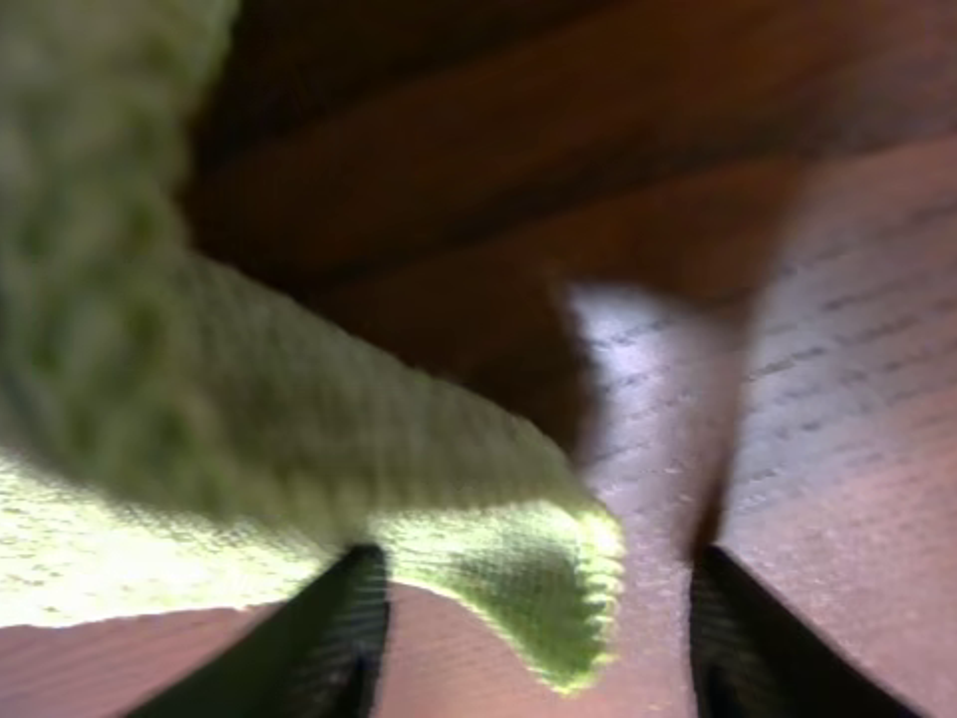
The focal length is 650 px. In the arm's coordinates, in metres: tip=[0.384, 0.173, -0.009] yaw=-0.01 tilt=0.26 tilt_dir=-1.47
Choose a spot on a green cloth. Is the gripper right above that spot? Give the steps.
Green cloth: at (168, 439)
Spot straight below the gripper: (535, 593)
Gap right in the image ≈ -0.038 m
Gap up in the image ≈ 0.037 m
Image right, in the arm's axes = (cos(yaw), sin(yaw)) = (cos(-0.01), sin(-0.01)) = (1.000, -0.010)
Image up, in the arm's axes = (-sin(yaw), cos(yaw)) = (0.010, 1.000)
Move = gap right * image right + gap up * image up = -0.038 * (1.000, -0.010) + 0.037 * (0.010, 1.000) = (-0.038, 0.037) m
Goal = tip + move = (0.384, 0.173) + (-0.038, 0.037) = (0.346, 0.210) m
Length of the move = sqrt((-0.038)^2 + 0.037^2) = 0.053 m
Lined up (within 0.02 m)? 0.053 >= 0.02, so no
